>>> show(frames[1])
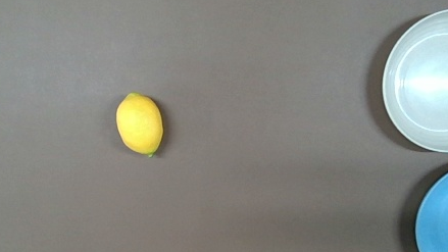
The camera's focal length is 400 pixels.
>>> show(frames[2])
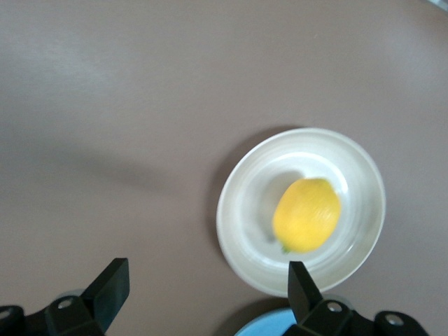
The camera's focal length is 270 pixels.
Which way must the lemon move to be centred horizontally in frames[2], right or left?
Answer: Left
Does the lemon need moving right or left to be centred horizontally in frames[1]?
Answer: Right
